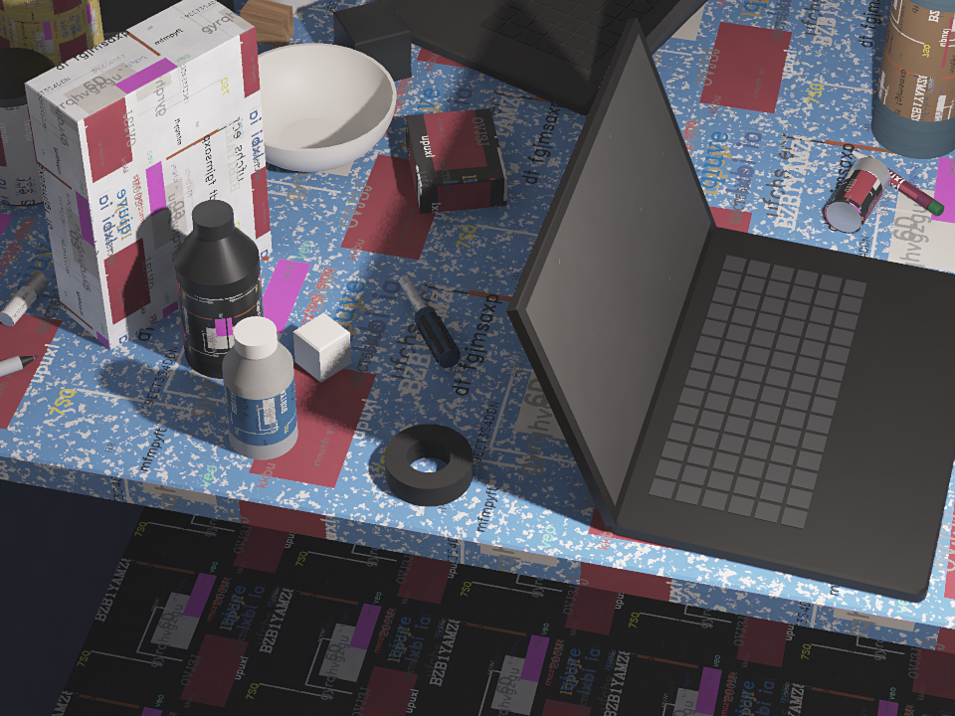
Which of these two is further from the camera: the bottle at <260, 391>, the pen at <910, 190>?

The pen

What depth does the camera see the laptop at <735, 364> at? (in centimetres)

About 172 centimeters

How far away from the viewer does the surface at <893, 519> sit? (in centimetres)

About 162 centimeters

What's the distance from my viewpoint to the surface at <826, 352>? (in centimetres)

About 174 centimeters

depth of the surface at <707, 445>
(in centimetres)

About 167 centimeters

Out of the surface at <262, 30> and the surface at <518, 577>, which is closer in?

The surface at <262, 30>

